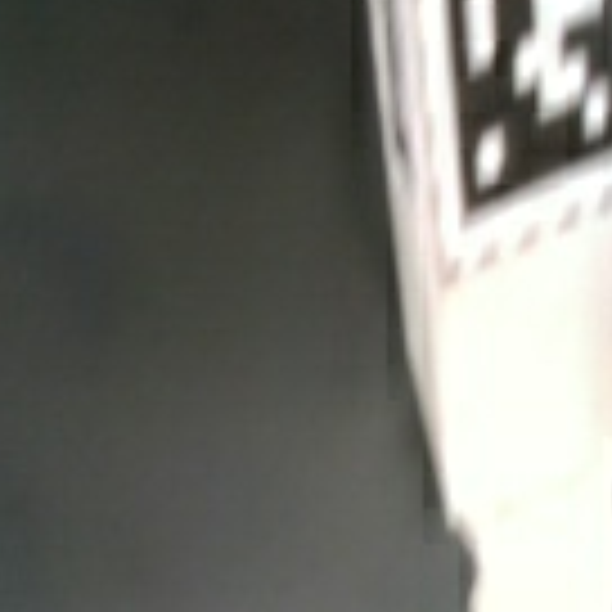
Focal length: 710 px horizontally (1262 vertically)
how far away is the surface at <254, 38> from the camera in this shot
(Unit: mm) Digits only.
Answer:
109
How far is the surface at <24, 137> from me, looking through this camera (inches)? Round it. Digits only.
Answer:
4
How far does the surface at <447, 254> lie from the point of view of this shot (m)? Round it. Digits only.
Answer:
0.09
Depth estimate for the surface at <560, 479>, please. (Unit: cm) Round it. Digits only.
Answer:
10
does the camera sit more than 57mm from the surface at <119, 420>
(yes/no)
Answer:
yes
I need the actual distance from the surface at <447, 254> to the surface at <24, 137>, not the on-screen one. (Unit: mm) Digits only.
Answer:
66
